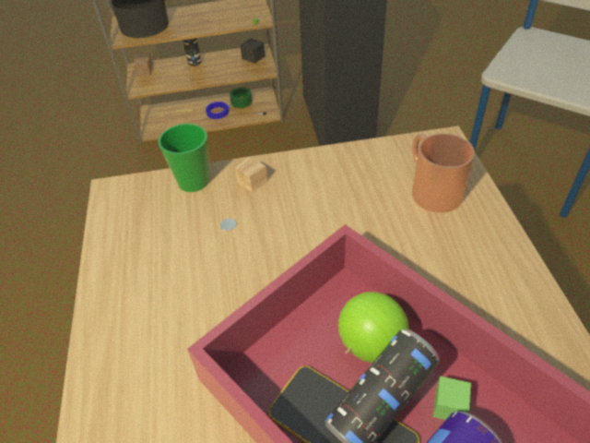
The 3D distance between the spot at pixel (230, 359) and the cube @ (451, 397) comes to 0.260 m.
Weighing the cube @ (451, 397) against the block @ (251, 173) for camera distance, the nearer is the cube.
The photo places the spot at pixel (153, 146) at a depth of 2.363 m.
The camera sees the mug @ (438, 180) at a depth of 0.776 m.
